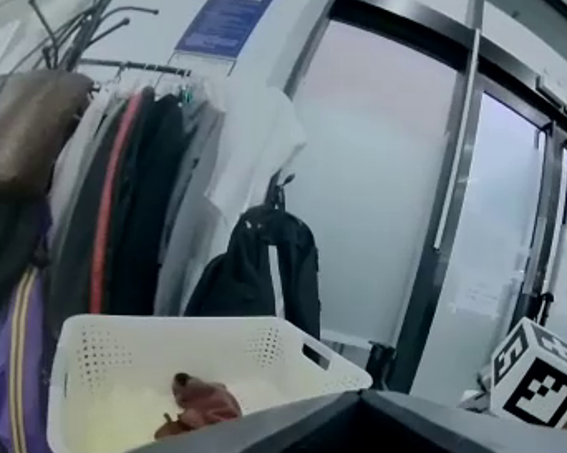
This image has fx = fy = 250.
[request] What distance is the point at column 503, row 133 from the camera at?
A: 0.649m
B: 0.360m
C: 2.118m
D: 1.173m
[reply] D: 1.173m
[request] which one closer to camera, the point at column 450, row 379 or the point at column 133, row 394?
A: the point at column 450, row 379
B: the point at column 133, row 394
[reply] B: the point at column 133, row 394
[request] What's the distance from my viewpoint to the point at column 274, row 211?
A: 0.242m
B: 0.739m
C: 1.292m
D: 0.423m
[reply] B: 0.739m
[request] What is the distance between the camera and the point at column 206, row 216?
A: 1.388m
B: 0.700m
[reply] B: 0.700m
